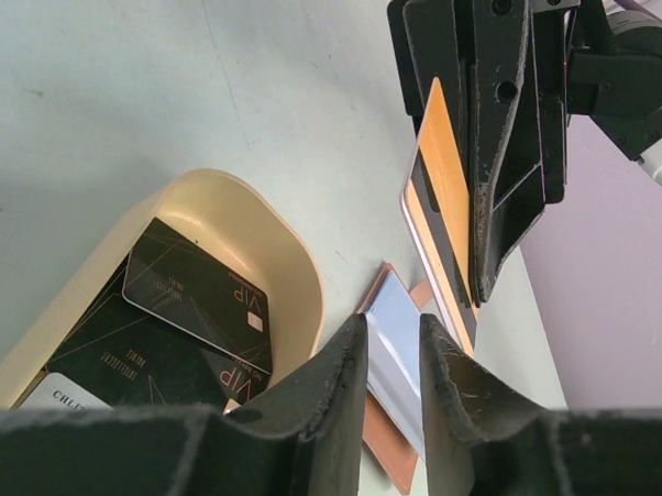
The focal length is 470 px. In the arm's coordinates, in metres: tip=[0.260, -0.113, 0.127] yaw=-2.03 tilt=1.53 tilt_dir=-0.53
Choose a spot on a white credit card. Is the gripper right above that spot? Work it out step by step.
White credit card: pixel (59, 393)
Where the gripper would land: (192, 387)
Gap right in the image ≈ -0.048 m
Gap up in the image ≈ -0.018 m
Image right, in the arm's axes = (cos(yaw), sin(yaw)) = (cos(-2.03), sin(-2.03)) = (-0.443, -0.896)
Image up, in the arm's axes = (-sin(yaw), cos(yaw)) = (0.896, -0.443)
Move = gap right × image right + gap up × image up = -0.048 × (-0.443, -0.896) + (-0.018) × (0.896, -0.443) = (0.005, 0.051) m
Target = tip + move = (0.260, -0.113) + (0.005, 0.051) = (0.265, -0.062) m
Length of the move = √(0.005² + 0.051²) = 0.051 m
Lined up (within 0.02 m)? 0.051 ≥ 0.02, so no
